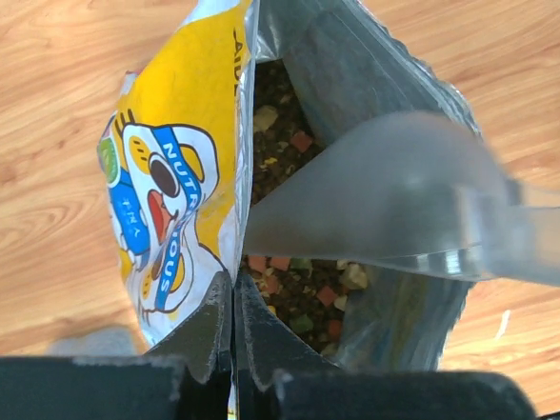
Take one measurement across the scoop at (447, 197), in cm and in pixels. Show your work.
Physical size: about 4.3 cm
Opposite edges: (438, 276), (457, 125)
Apparent size = sqrt((457 - 438)^2 + (276 - 125)^2) = 152 px
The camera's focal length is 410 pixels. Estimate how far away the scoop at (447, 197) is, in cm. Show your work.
Distance from the camera = focal length * physical size / apparent size = 410 * 4.3 / 152 = 11.6 cm
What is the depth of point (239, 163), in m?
0.131
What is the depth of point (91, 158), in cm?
42.7
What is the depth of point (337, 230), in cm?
12.2
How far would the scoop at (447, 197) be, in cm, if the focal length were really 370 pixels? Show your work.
Distance from the camera = focal length * physical size / apparent size = 370 * 4.3 / 152 = 10.5 cm
